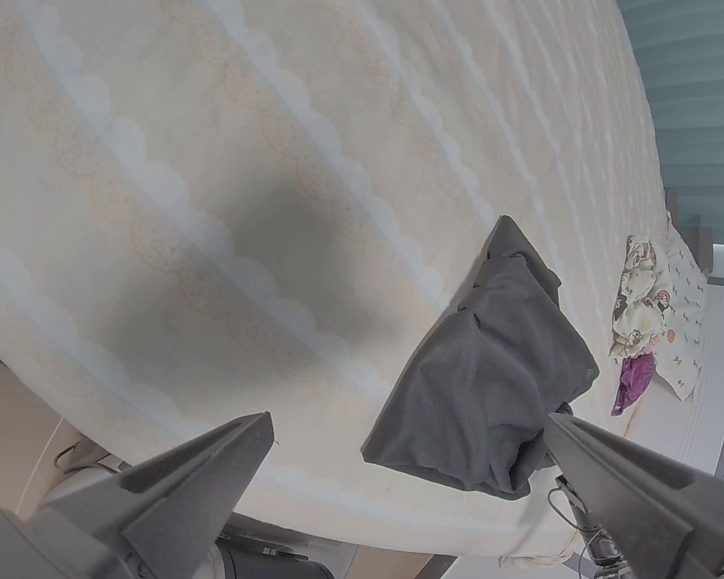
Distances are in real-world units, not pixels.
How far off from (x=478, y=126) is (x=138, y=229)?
22.6 cm

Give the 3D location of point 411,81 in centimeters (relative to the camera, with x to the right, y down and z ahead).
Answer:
(2.8, -13.4, 16.1)

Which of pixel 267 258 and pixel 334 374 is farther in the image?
pixel 334 374

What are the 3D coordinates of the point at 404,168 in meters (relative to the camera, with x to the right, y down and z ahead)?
(0.024, -0.074, 0.169)

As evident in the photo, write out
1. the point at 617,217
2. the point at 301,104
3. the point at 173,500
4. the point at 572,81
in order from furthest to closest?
the point at 617,217
the point at 572,81
the point at 301,104
the point at 173,500

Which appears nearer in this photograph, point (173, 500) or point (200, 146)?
point (173, 500)

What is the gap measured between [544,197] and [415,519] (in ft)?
1.119

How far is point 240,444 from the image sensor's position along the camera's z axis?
78mm

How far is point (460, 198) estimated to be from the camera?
0.643 ft

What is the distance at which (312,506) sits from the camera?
6.65 inches

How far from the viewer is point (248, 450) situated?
0.083 metres

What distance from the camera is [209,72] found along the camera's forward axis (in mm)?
109

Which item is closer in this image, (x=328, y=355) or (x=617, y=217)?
(x=328, y=355)

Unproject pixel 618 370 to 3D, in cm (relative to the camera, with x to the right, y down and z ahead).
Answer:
(66.3, 22.4, 57.8)

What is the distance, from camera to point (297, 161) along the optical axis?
0.454ft

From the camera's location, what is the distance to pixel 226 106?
0.384ft

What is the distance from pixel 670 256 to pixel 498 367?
128.6 cm

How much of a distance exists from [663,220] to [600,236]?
92.9 centimetres

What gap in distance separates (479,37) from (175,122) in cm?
23.8

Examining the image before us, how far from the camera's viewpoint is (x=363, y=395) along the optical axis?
17.7 centimetres

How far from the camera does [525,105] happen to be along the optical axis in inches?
8.82

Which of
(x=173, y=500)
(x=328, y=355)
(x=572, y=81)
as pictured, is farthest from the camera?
(x=572, y=81)

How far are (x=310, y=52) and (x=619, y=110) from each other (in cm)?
66.6
